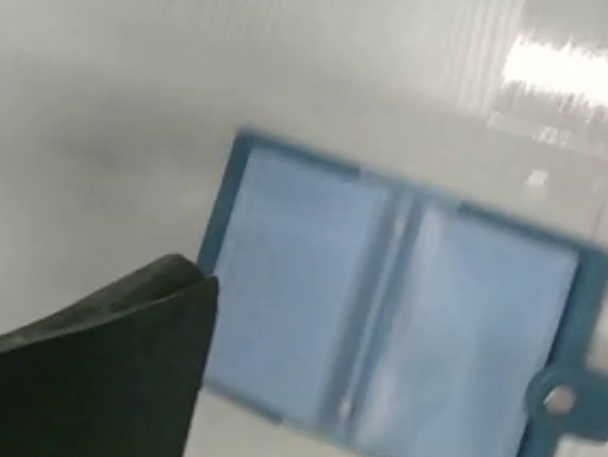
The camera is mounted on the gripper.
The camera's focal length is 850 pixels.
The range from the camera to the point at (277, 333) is 332 millimeters.
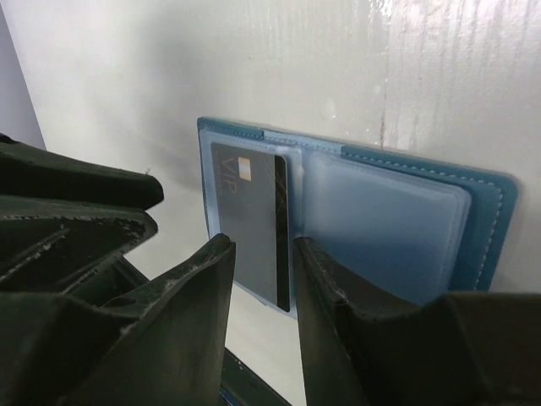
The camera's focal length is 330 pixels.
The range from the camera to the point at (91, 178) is 171 millimeters.
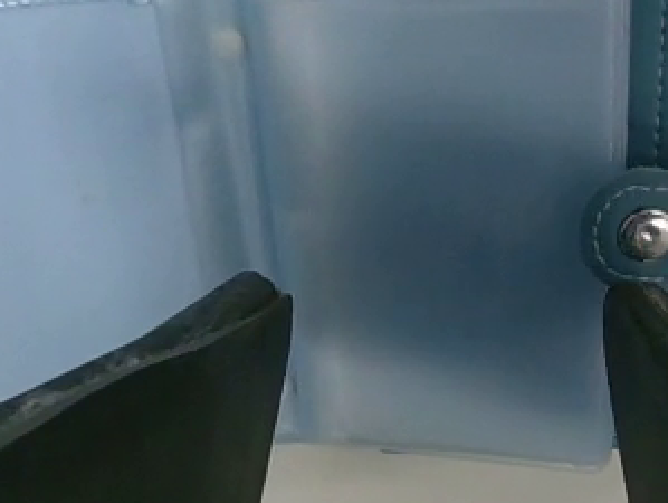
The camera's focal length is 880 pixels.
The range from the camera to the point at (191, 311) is 127 millimeters.
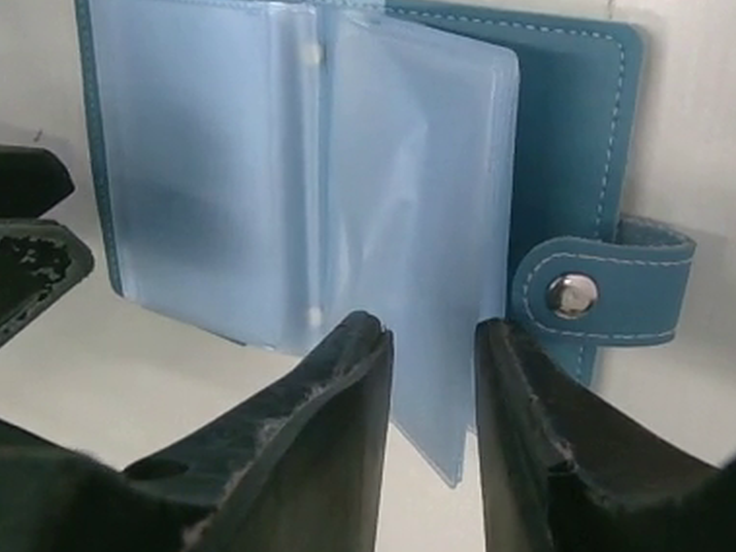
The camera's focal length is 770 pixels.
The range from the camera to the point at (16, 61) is 241 millimeters.
